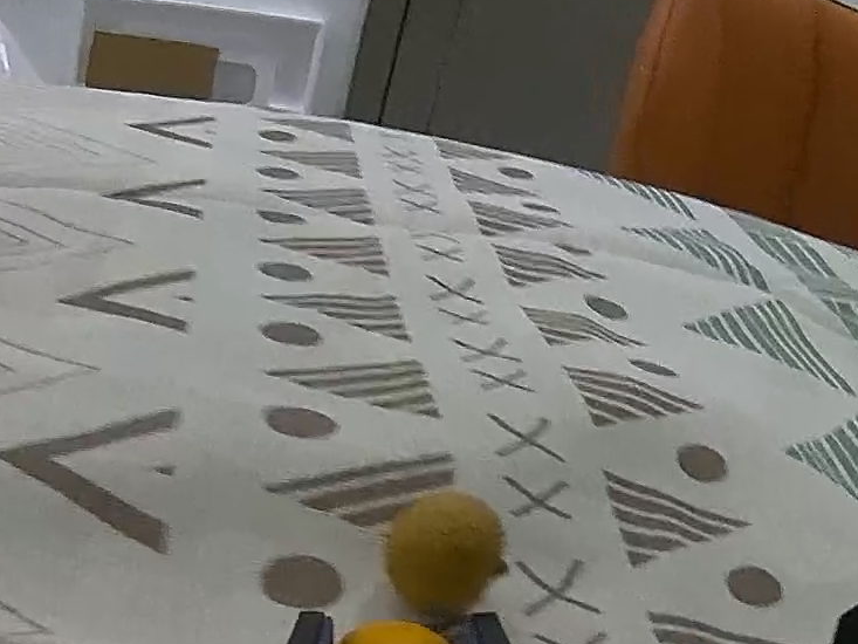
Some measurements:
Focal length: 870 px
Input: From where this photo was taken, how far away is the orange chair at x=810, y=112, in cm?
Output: Somewhere near 73.9 cm.
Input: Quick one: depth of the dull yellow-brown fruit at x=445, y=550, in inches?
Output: It's 7.3 in away.
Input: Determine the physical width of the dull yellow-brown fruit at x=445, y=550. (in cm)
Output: About 2.8 cm.
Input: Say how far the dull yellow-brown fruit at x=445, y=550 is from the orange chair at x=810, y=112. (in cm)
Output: roughly 74.9 cm
